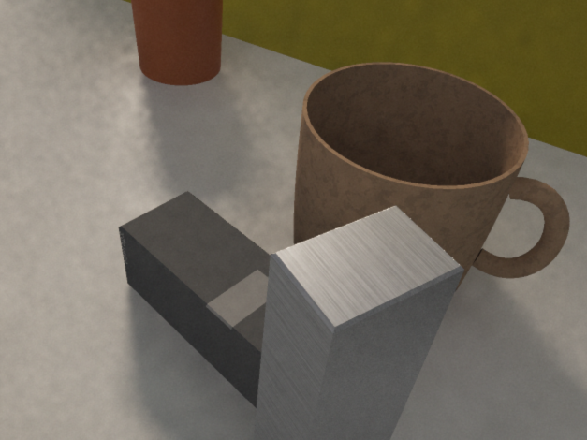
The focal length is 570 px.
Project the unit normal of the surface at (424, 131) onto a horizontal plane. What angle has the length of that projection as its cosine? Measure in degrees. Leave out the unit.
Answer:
2
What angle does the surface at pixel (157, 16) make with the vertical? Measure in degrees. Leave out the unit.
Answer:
1
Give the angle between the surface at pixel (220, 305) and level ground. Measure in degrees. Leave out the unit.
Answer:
0
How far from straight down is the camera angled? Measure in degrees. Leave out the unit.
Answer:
47
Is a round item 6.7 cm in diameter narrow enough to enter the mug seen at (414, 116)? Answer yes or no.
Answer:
Yes
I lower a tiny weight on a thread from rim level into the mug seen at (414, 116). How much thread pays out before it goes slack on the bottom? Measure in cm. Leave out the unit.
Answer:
7.8
